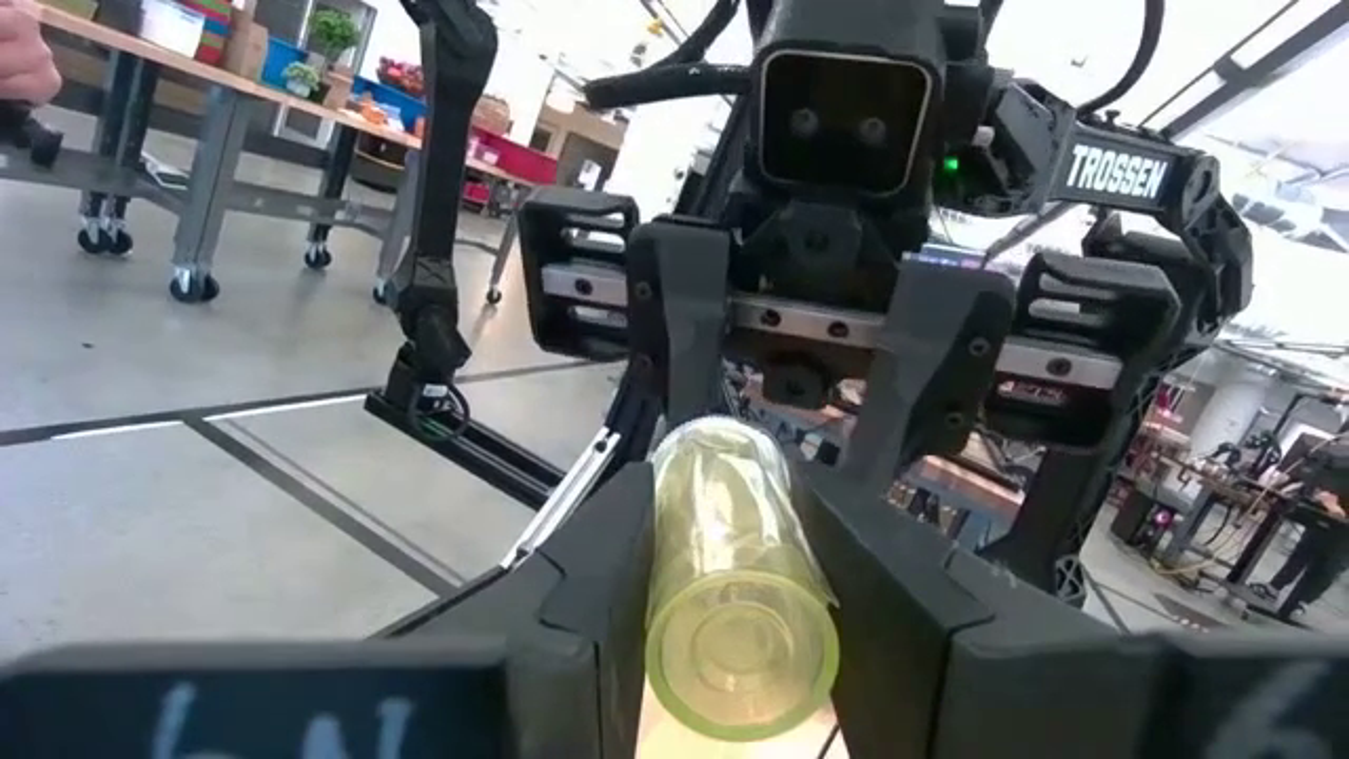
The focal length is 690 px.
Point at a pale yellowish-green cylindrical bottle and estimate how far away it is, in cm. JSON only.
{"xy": [743, 639], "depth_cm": 8.0}
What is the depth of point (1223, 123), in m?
4.217
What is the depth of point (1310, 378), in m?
4.653
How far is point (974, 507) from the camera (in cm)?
162.9
